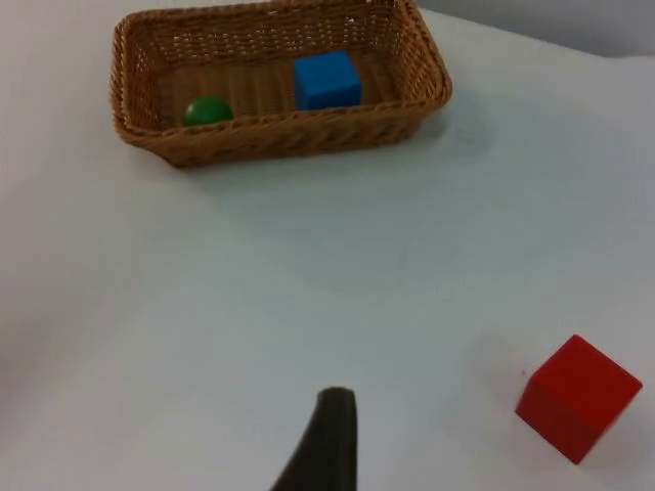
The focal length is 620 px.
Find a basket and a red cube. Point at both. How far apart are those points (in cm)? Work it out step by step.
Basket: at (298, 134), depth ~ 54.4 cm
Red cube: at (578, 400), depth ~ 37.1 cm
Gap across the image ~ 26.0 cm
Depth gap = 54.4 - 37.1 = 17.3 cm
Distance = sqrt(gap across the image**2 + depth gap**2) = sqrt(26.0**2 + 17.3**2) = 31.2 cm
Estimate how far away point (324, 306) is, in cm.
47.4
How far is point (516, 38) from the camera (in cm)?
70.8
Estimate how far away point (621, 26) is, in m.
0.694
